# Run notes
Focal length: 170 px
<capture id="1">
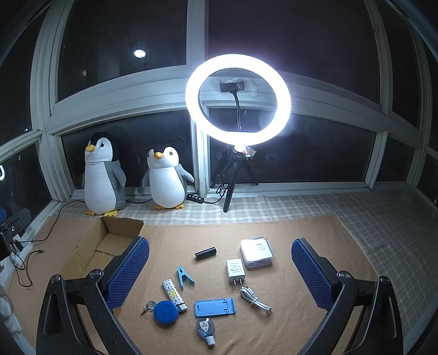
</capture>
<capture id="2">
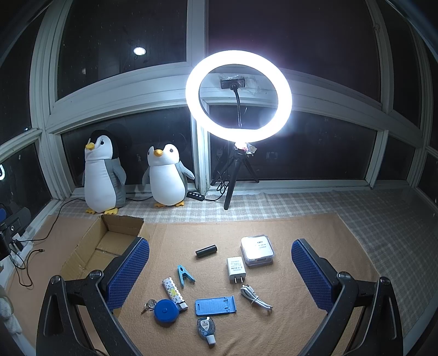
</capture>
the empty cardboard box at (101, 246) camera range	0.376 meters
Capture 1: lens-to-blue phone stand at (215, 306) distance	0.274 meters
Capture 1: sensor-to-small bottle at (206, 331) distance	0.219 meters
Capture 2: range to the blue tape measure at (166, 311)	0.244 meters
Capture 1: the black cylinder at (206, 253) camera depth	0.387 meters
